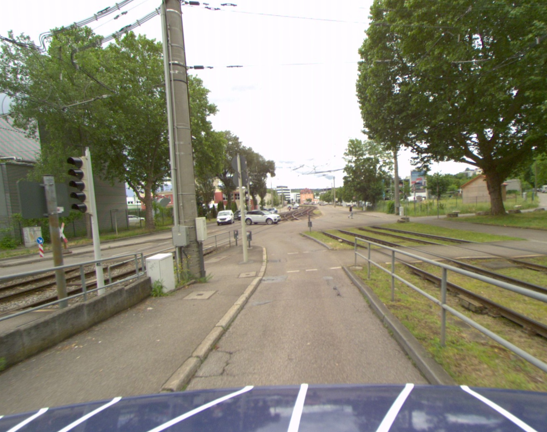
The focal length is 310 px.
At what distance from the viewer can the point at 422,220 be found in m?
28.0

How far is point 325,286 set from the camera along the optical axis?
7.73 metres

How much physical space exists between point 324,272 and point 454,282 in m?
3.65

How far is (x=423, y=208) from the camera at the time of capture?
37.3m

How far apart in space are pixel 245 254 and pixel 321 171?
96.0ft

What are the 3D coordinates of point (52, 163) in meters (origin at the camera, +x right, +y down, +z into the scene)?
(-17.72, -4.17, 27.72)

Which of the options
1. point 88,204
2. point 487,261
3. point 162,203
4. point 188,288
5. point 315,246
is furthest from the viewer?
point 162,203

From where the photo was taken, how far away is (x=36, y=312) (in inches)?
375

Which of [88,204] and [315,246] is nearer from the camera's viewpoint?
[88,204]

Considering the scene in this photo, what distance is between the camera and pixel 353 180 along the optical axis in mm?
58161

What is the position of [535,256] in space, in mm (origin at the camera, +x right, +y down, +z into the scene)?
(8779, 1351, 9458)

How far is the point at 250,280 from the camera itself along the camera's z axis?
9363 millimetres

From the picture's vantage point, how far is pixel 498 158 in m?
24.7

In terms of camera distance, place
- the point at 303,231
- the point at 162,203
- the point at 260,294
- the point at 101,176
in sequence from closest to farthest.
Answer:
the point at 260,294 < the point at 303,231 < the point at 101,176 < the point at 162,203

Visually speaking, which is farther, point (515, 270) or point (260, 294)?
point (515, 270)

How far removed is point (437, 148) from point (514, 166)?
7102mm

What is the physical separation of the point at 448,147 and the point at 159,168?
3346 cm

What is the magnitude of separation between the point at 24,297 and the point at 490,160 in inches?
1174

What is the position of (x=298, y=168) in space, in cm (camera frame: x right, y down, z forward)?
(329, -571, 3782)

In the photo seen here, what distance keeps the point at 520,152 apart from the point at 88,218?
88.2ft

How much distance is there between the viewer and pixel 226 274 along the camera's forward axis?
10.7 metres

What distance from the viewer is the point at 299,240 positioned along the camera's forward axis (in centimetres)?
1959

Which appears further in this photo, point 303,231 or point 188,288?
point 303,231
